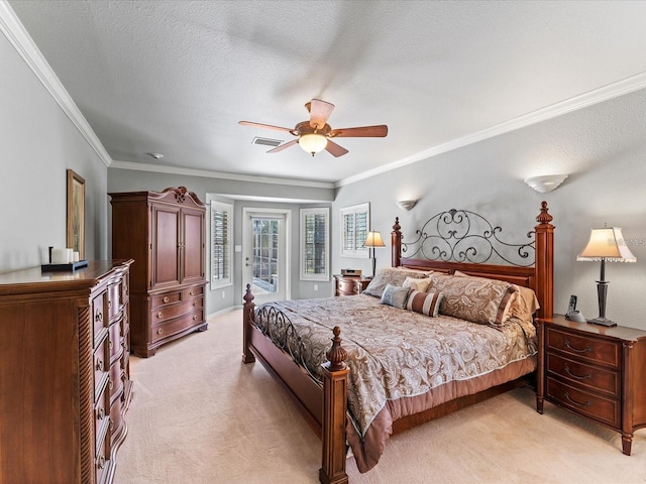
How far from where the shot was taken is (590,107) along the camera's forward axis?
2.75m

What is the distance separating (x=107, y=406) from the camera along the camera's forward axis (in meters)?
1.85

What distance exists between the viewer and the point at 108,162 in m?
4.66

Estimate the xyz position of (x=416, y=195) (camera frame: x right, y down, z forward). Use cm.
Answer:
(136, -69, 459)

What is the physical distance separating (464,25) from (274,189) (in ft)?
15.3

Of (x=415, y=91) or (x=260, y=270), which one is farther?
(x=260, y=270)

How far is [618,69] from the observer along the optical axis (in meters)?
2.32

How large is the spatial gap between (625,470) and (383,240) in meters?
3.66

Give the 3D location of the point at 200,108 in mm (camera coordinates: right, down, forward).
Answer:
(-1158, -1263, 2965)

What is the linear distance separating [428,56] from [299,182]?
436cm

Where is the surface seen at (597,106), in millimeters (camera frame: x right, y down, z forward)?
(2364, -1171, 2709)

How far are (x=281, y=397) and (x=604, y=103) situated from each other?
12.5 feet

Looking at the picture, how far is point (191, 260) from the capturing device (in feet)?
15.5

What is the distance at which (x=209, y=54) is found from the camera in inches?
83.7

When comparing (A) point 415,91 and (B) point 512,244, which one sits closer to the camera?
(A) point 415,91

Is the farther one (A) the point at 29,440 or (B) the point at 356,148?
(B) the point at 356,148

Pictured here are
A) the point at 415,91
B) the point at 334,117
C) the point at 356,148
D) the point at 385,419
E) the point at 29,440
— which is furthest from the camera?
the point at 356,148

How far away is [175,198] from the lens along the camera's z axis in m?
4.39

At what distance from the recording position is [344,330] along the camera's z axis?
258 cm

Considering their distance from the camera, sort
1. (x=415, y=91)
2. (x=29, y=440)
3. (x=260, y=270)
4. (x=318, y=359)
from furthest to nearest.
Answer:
(x=260, y=270) > (x=415, y=91) > (x=318, y=359) > (x=29, y=440)

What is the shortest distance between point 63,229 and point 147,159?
89.8 inches

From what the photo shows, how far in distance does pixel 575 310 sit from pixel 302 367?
2.47 meters

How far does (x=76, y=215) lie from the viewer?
10.3 ft
